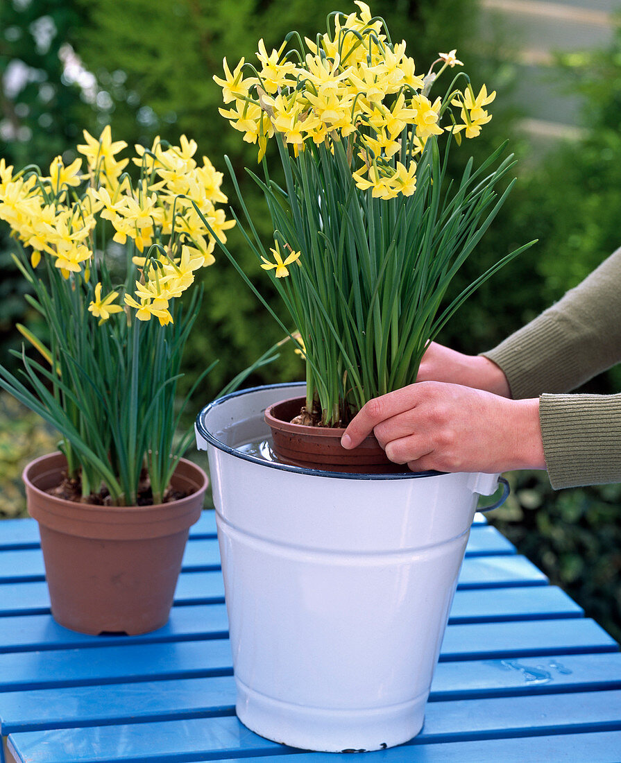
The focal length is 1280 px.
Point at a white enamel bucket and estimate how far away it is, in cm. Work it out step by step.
Location: (330, 583)
Endpoints: (278, 384), (376, 748)
Span in pixels = √((376 − 278)² + (748 − 384)²) = 377 px
Real span ≈ 30.1 cm
Distance from the camera = focal length × real span ÷ span in pixels = 1280 × 30.1 ÷ 377 = 102.2 cm
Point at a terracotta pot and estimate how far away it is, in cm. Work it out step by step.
Location: (112, 551)
Endpoints: (28, 510), (177, 575)
Span in pixels = √((177 − 28)² + (575 − 510)²) = 163 px
Real span ≈ 15.0 cm
Distance from the camera = focal length × real span ÷ span in pixels = 1280 × 15.0 ÷ 163 = 117.8 cm
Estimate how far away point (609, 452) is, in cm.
104.3
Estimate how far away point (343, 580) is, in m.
1.000
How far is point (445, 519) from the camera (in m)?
1.017
